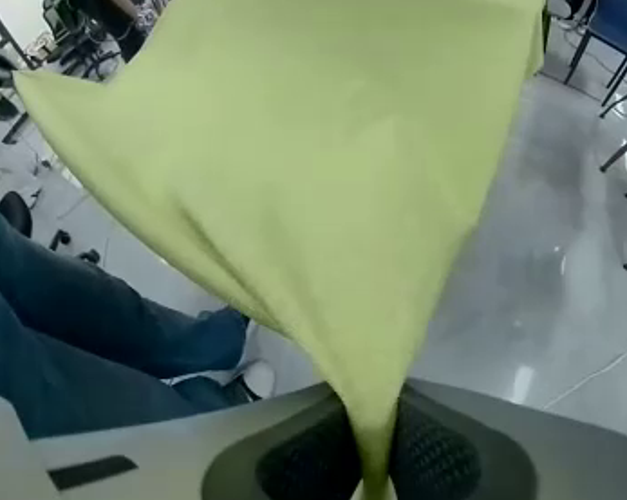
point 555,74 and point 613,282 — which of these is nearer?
point 613,282

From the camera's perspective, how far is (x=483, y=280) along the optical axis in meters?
0.978

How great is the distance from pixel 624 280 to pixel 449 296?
93.3 centimetres

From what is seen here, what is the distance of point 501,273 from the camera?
967mm

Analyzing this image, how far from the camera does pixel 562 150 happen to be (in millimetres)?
1113

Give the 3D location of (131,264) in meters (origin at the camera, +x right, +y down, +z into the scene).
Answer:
(-0.975, 0.078, 1.394)

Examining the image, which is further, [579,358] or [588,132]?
[588,132]

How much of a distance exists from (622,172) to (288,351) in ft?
6.900

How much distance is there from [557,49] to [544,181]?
1.781 m

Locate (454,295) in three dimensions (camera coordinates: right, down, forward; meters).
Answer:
(0.553, 0.185, 0.989)

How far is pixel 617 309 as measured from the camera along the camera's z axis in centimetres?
75.9

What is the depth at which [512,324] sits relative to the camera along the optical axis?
2.906 ft

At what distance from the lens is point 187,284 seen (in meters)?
1.260

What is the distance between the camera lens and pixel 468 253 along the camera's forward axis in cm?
103.1

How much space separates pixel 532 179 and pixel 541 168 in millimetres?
116

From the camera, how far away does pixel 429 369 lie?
91.3 cm

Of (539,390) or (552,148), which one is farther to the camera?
(552,148)

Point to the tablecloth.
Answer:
(317,121)
